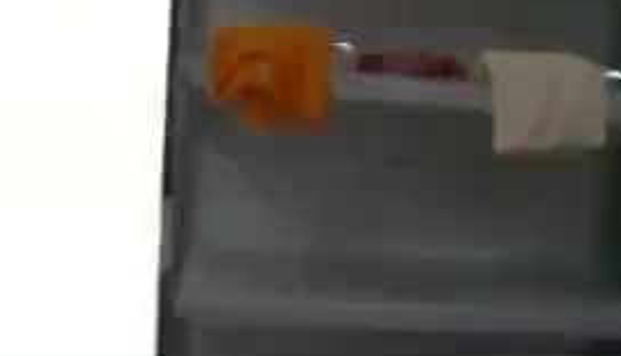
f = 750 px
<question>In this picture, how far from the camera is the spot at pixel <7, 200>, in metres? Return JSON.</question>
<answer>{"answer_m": 1.71}</answer>
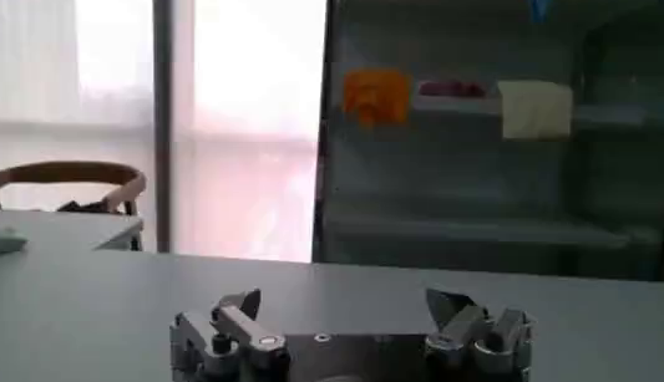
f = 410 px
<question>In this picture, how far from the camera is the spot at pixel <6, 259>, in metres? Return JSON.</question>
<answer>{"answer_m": 0.58}</answer>
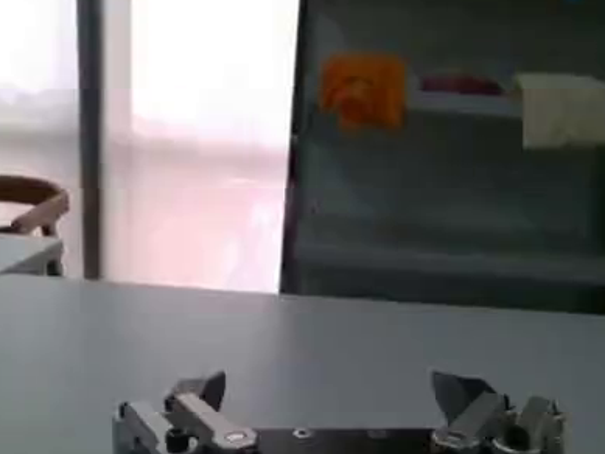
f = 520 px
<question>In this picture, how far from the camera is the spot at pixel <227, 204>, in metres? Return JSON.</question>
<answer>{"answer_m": 1.77}</answer>
